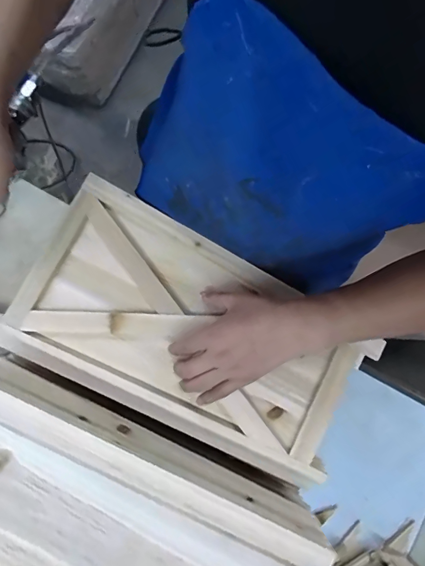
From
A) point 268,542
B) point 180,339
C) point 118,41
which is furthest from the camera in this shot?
point 118,41

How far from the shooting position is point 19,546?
1.316ft

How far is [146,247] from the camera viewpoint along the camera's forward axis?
0.511m

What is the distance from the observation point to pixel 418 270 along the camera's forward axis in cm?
39.8

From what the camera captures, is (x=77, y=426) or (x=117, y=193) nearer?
(x=77, y=426)

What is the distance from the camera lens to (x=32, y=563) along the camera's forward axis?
39.8 centimetres

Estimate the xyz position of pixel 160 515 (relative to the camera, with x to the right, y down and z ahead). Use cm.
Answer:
(-5.6, 25.3, 41.3)

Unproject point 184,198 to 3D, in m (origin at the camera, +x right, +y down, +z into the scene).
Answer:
(-0.034, -0.103, 0.464)

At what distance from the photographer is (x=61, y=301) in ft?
1.636

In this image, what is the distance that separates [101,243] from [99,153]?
1.094m

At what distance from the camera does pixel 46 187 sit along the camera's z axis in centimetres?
143.0

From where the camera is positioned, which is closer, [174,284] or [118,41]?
[174,284]

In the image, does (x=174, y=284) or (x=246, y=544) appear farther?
(x=174, y=284)

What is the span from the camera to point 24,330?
19.16 inches

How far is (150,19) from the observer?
152.8 centimetres

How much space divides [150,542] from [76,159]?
137.3cm

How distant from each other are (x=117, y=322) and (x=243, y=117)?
0.304 metres

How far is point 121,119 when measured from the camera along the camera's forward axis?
4.851 ft

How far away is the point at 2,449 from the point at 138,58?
1.581 m

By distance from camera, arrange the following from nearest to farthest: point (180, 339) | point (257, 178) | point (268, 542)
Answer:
point (257, 178), point (268, 542), point (180, 339)

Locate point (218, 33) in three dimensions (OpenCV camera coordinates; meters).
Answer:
(0.004, -0.171, 0.262)

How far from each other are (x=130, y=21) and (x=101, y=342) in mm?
1434

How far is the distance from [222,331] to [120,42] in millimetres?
1458
